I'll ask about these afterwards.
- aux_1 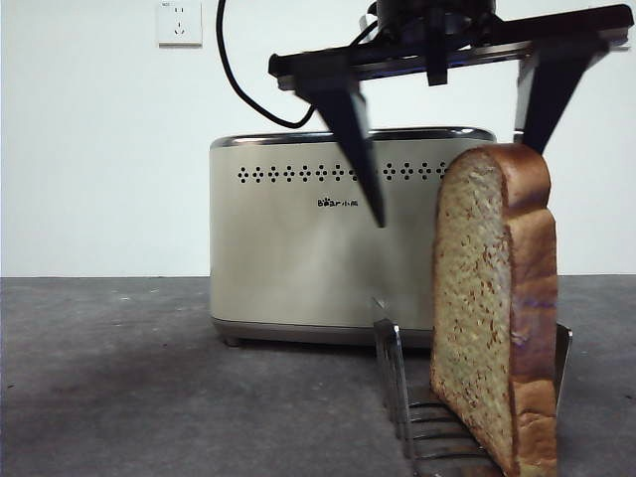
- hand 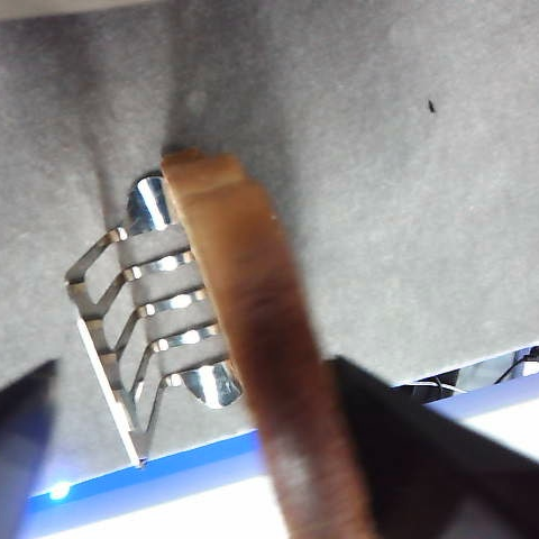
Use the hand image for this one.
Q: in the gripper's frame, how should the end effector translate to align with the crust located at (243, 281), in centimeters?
right: 0.9 / up: 3.5

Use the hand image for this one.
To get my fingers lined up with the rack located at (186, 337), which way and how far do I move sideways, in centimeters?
left: 0.4

